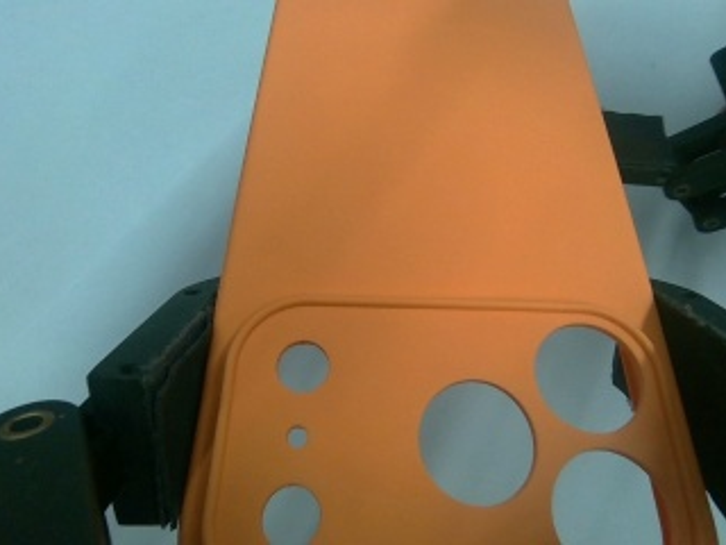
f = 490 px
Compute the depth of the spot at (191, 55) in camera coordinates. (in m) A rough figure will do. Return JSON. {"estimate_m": 0.25}
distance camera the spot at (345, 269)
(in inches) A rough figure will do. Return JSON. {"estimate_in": 3}
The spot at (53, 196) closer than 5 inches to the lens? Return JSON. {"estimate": false}
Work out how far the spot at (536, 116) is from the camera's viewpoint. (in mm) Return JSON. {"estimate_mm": 90}
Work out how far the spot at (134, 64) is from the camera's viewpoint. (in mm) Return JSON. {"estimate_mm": 243}
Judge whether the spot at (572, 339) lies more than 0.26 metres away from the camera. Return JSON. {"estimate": false}
